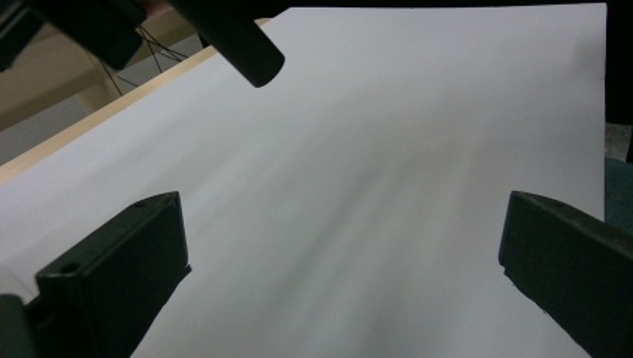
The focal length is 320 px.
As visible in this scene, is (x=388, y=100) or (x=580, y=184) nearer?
(x=580, y=184)

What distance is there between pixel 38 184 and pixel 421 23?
550mm

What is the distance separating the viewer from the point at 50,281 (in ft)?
0.178

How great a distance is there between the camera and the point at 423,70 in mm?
387

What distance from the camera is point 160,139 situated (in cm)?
35.4

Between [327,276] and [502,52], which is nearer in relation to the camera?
[327,276]

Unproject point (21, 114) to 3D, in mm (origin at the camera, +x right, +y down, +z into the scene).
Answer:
(-1146, -251, 1253)

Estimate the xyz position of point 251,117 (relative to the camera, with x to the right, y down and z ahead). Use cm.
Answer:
(-7.1, -6.8, 36.0)

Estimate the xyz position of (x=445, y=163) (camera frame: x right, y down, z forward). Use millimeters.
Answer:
(106, -12, 262)

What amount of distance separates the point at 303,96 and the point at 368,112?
0.286ft

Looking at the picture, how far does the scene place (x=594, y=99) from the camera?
0.300m

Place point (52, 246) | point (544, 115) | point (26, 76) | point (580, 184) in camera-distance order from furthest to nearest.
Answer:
point (26, 76) → point (544, 115) → point (52, 246) → point (580, 184)

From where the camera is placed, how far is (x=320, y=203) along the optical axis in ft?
0.812

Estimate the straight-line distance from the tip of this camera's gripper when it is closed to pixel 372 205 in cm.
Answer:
13.1

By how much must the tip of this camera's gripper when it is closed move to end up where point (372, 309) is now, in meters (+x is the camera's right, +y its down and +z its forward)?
(0.022, 0.067, 0.069)

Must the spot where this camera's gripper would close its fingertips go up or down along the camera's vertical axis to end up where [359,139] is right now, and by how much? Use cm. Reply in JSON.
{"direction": "up", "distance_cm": 4.3}

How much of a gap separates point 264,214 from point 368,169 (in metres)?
0.092

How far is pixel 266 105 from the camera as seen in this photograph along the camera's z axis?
37.7cm

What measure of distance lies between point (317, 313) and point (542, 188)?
181mm

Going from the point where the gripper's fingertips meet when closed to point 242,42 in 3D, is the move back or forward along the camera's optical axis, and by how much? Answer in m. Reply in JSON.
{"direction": "forward", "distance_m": 0.043}

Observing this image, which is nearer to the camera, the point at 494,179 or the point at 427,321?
the point at 427,321

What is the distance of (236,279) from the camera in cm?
20.8

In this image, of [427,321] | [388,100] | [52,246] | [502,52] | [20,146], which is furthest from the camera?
[20,146]

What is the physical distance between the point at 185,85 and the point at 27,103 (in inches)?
48.47

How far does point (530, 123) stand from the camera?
28.5cm

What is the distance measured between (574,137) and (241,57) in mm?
272

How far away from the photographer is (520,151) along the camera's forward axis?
10.24 inches
